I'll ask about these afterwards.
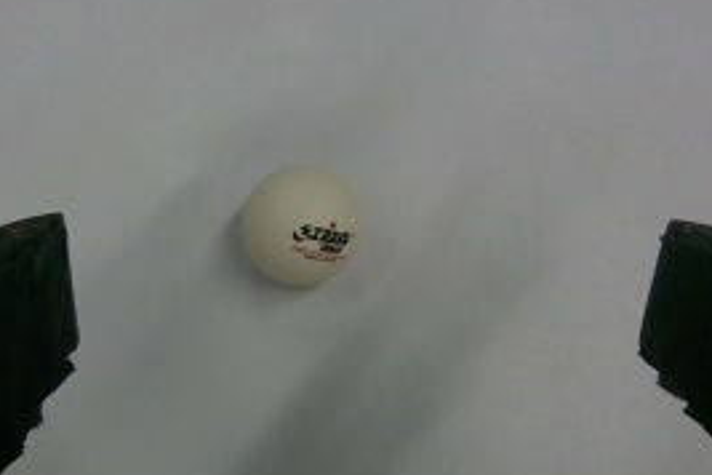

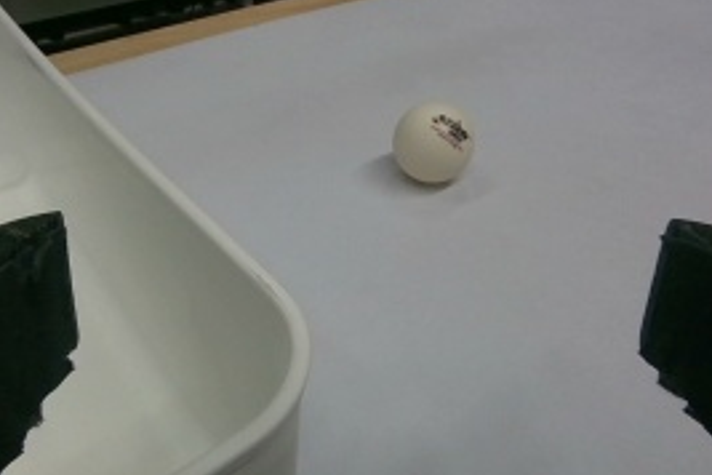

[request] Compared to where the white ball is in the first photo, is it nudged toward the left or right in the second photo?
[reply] right
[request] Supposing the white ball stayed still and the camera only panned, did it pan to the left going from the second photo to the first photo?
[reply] no
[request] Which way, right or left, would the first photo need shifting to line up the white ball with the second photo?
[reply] right
